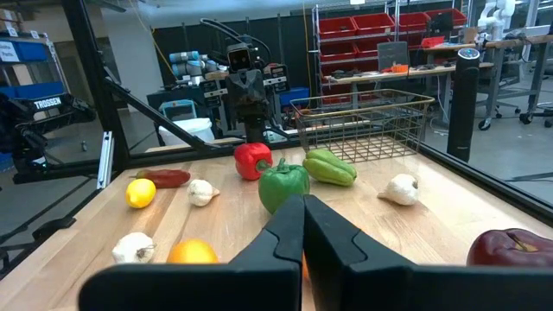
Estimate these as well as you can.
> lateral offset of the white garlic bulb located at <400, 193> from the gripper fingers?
Right: 173 mm.
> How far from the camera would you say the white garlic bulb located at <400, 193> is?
~423 mm.
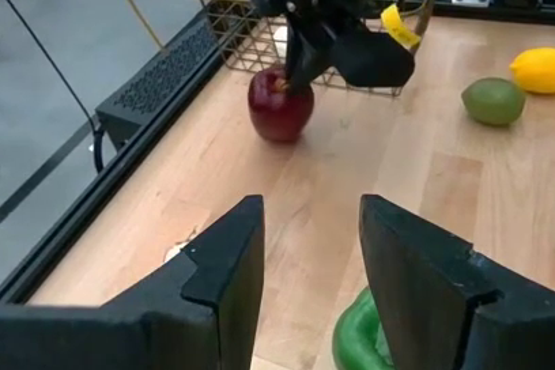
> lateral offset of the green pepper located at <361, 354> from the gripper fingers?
Right: 41 mm.
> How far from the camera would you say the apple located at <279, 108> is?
~450 mm.
